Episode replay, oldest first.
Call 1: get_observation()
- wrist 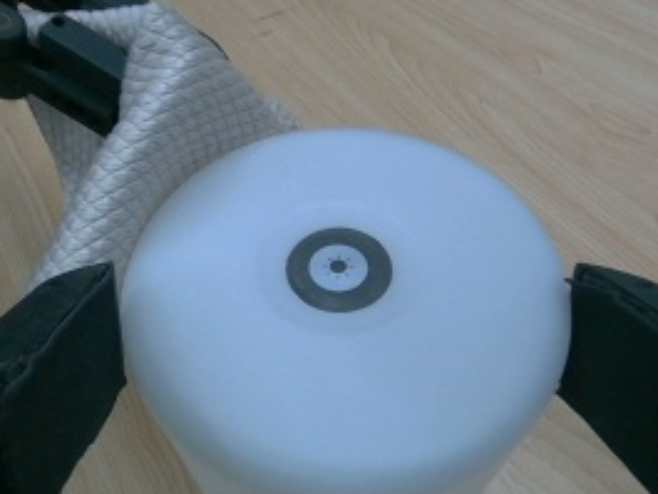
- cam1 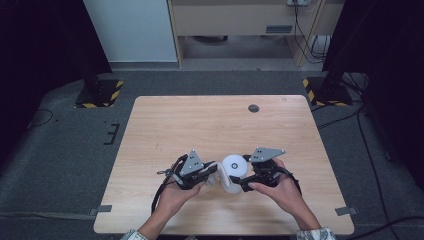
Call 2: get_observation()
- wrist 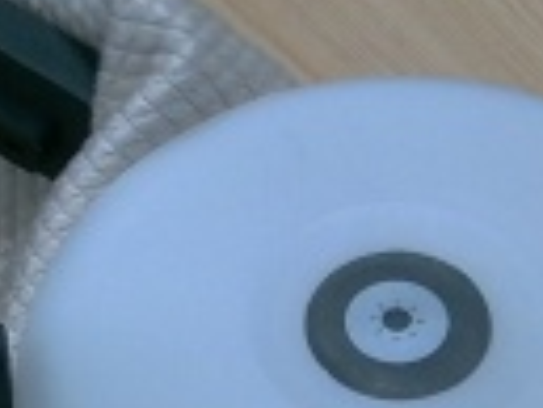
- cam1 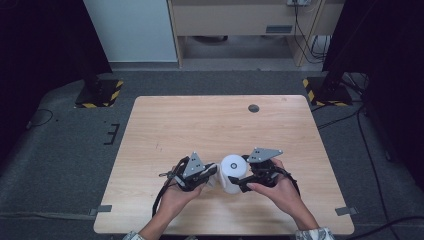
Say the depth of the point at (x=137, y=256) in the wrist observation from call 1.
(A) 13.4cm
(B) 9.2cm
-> B
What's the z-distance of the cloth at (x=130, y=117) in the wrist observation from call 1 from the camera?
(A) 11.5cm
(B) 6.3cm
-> A
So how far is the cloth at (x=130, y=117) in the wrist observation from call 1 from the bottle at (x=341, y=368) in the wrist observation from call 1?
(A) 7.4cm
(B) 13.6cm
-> A
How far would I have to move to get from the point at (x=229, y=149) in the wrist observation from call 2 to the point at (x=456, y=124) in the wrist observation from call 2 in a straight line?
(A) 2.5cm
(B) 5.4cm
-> A
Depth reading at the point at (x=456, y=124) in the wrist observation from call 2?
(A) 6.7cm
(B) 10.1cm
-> B
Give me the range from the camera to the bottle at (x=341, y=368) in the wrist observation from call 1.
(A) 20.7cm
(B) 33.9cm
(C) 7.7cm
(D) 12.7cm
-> C
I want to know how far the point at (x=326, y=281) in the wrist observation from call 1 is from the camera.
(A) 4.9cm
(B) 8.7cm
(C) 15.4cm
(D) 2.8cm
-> B
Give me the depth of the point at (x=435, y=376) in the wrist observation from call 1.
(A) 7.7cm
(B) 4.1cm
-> A
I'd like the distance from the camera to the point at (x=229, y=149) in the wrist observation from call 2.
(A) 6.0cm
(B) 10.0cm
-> B
